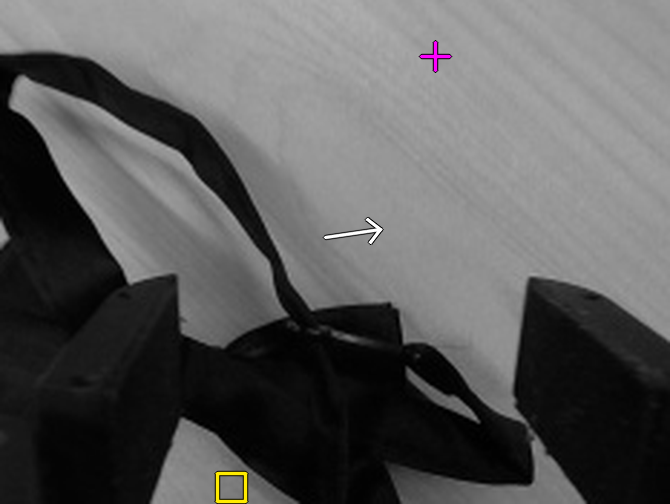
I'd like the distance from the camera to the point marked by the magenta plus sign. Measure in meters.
~0.155 m
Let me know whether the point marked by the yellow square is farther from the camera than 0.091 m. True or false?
true
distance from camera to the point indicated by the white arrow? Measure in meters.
~0.151 m
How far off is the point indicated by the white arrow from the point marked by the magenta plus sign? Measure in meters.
~0.044 m
